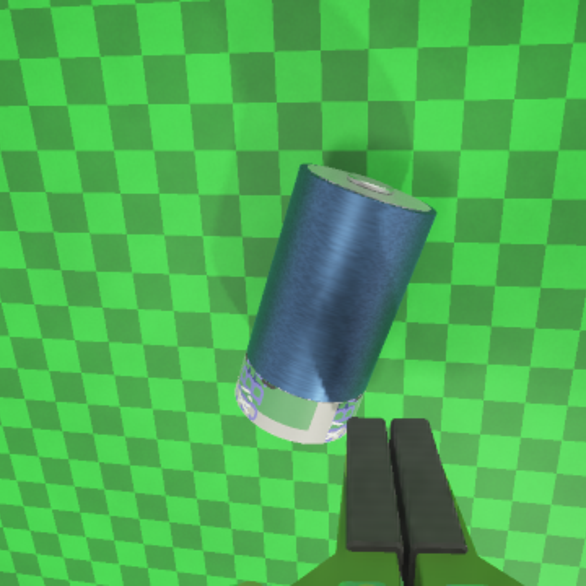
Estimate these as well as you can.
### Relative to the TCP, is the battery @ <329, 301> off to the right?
No

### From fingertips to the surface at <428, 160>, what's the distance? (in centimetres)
7.0

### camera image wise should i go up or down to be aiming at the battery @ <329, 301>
up

